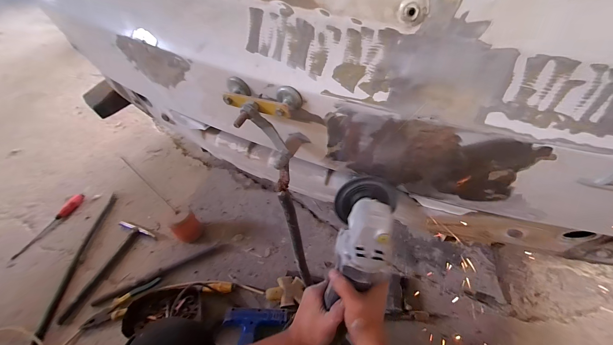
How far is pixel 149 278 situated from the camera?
2.694 ft

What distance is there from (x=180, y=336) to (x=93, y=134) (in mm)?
1360

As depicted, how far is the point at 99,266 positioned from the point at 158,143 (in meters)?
0.602

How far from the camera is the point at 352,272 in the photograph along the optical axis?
1.126ft

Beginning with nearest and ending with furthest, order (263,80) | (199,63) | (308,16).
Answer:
(308,16) → (263,80) → (199,63)

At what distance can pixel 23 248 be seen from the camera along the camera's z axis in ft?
2.891

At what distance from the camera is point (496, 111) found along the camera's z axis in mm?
268

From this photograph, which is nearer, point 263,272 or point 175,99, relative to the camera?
point 175,99

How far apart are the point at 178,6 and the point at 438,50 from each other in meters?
0.316

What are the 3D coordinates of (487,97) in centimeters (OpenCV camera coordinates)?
(17.8, -7.4, 26.3)

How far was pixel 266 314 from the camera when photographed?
2.427ft

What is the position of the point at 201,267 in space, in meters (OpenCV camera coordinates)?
(-0.343, 0.310, 0.875)

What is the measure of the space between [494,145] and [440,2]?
0.505ft

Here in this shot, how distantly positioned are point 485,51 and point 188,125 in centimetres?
47.8

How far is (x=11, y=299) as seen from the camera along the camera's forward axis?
0.785m

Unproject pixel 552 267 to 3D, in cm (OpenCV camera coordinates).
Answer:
(83.7, 32.5, 90.7)

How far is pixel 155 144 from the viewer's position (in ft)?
4.130

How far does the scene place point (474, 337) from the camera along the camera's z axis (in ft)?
2.509

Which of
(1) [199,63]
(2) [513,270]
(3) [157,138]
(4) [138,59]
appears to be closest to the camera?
(1) [199,63]

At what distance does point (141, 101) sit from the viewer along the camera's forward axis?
2.362ft

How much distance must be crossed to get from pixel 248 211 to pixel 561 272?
111.9cm

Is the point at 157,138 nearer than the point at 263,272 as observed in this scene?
No
